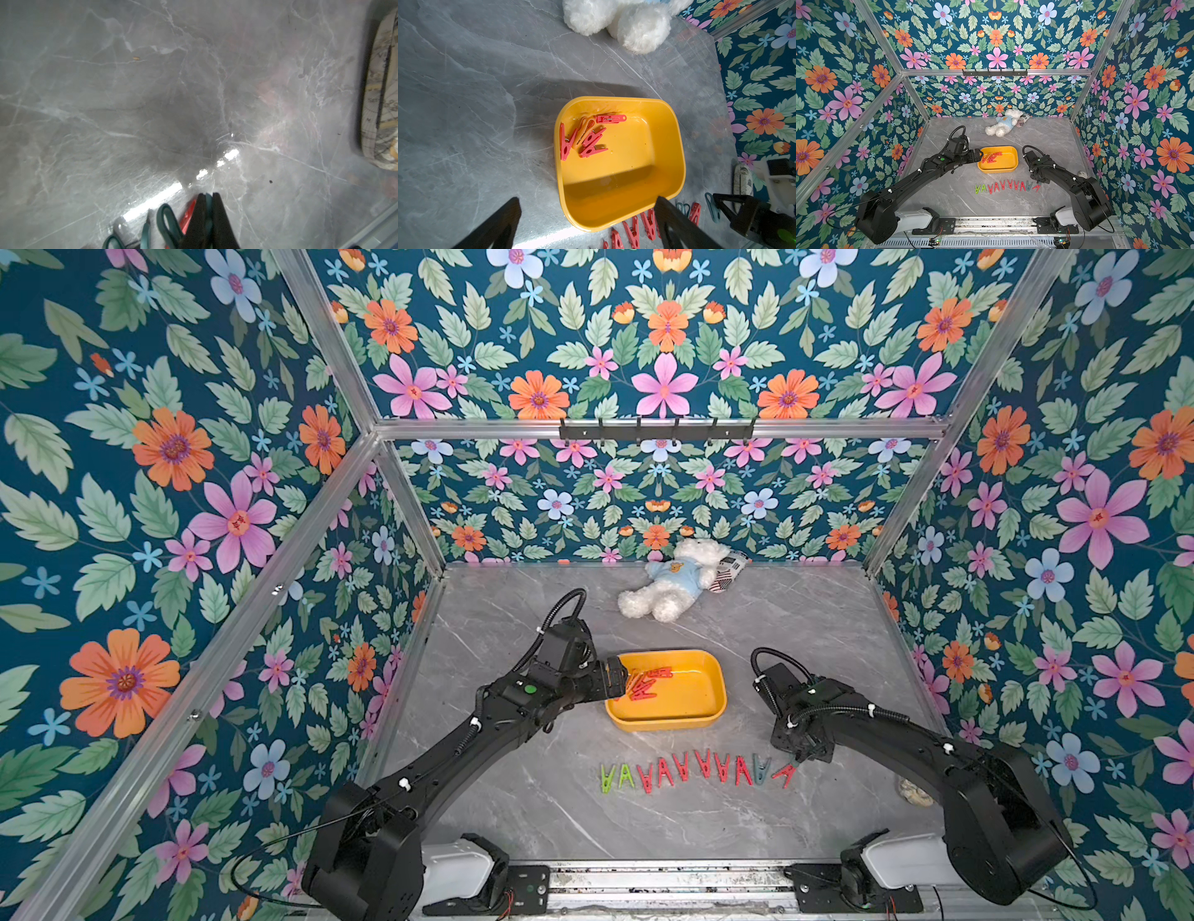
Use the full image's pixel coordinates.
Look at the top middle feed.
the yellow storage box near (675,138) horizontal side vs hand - Right
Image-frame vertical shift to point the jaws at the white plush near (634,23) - Up
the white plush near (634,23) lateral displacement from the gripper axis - Right: 6.4 centimetres
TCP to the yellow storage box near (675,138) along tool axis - 16.0 centimetres
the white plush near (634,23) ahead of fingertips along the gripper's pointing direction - 17.9 centimetres
